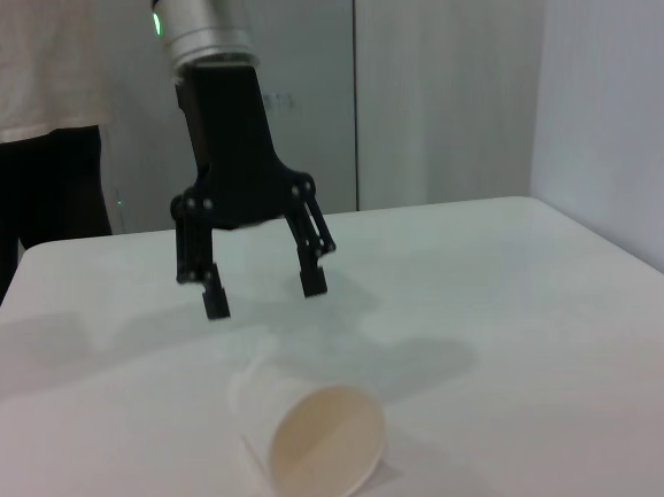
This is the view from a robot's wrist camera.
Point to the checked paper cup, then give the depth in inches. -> Not visible.
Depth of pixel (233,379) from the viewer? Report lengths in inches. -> 19.9in.
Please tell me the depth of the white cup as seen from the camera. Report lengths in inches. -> 16.9in.
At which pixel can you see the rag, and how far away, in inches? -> Not in the image.
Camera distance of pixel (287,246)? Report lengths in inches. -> 29.0in.
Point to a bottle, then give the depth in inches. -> Can't see any bottle.
